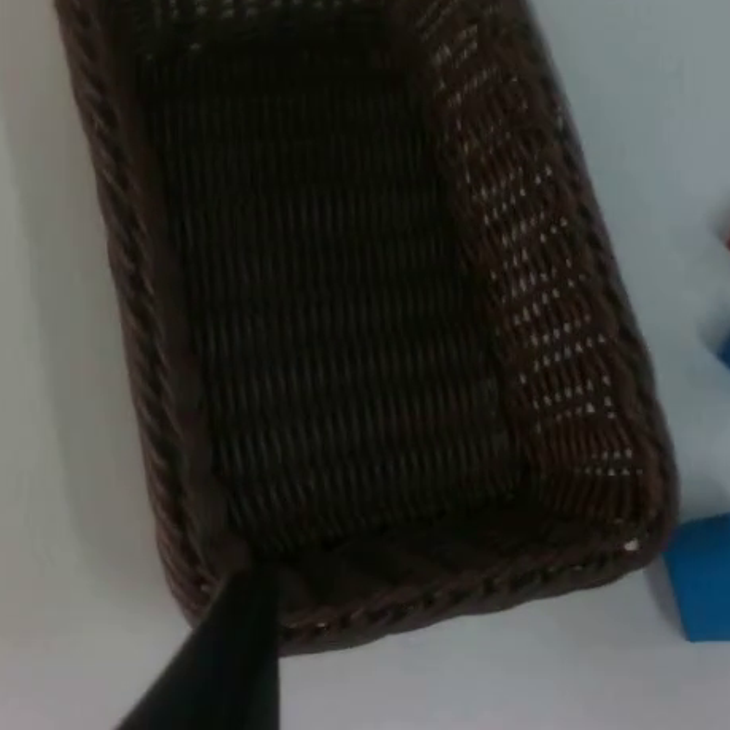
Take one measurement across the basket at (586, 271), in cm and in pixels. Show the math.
Actual size ~ 18.9 cm
Opposite edges: (123, 322), (604, 230)
Size in the image = sqrt((604 - 123)**2 + (322 - 230)**2) = 490 px
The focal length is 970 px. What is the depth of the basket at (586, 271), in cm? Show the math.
Depth = focal length * actual size / size in the image = 970 * 18.9 / 490 = 37.4 cm
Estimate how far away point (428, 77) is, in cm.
45.2
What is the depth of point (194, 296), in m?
0.401
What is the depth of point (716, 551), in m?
0.410
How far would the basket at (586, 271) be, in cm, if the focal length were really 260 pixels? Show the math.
Depth = focal length * actual size / size in the image = 260 * 18.9 / 490 = 10.0 cm
